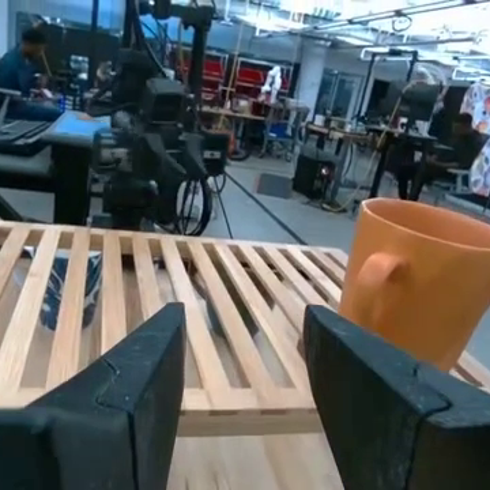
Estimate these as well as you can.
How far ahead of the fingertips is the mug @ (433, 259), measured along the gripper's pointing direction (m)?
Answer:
Approx. 0.123m.
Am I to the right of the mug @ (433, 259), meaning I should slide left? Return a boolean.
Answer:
False
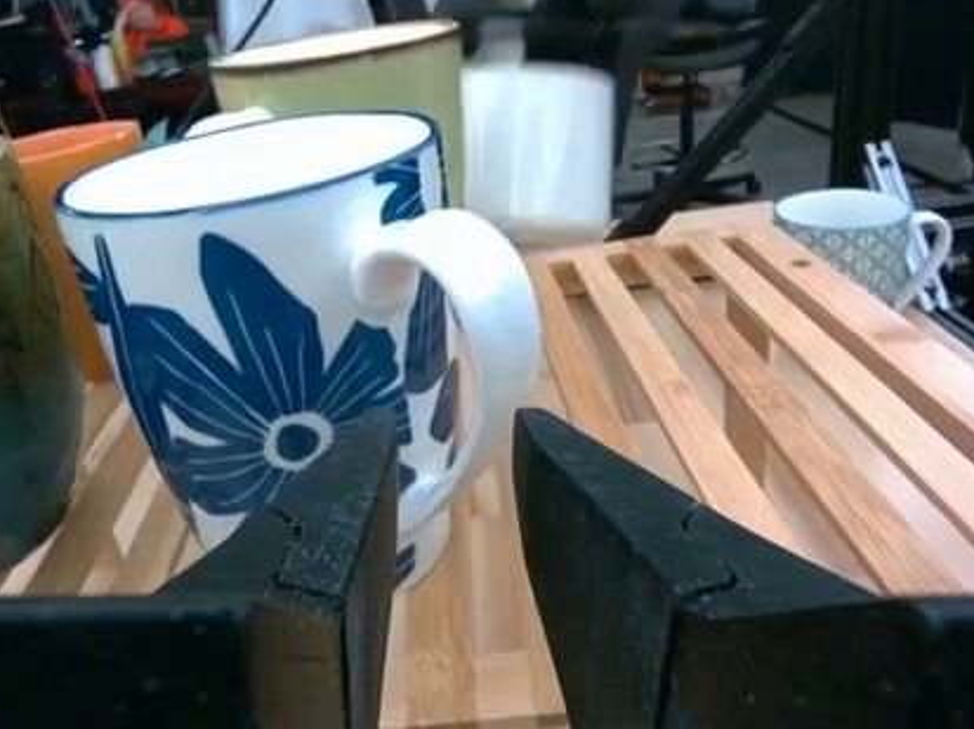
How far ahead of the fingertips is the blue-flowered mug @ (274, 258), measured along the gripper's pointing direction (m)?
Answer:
Approx. 0.035m.
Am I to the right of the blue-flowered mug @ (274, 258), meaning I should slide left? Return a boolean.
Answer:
True
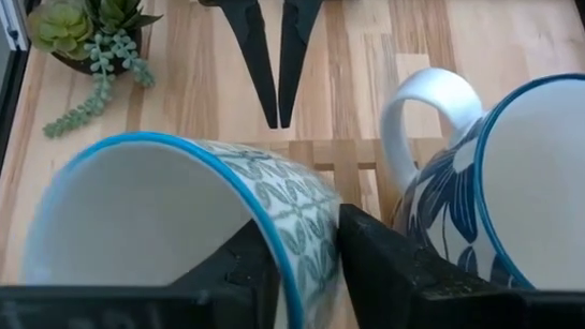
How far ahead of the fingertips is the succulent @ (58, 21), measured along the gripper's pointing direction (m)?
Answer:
Approx. 0.269m.
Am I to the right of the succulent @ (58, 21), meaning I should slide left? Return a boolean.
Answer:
True
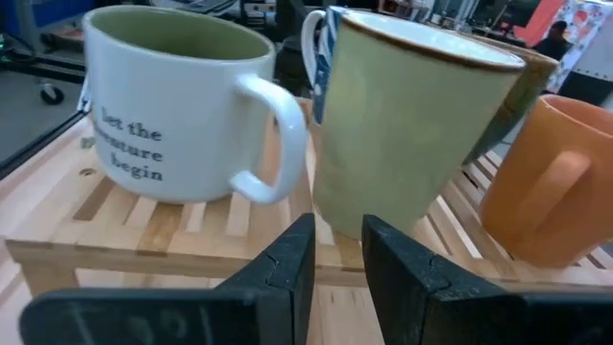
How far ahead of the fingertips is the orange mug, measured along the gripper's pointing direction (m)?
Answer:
Approx. 0.066m.
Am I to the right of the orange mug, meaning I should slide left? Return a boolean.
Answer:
False
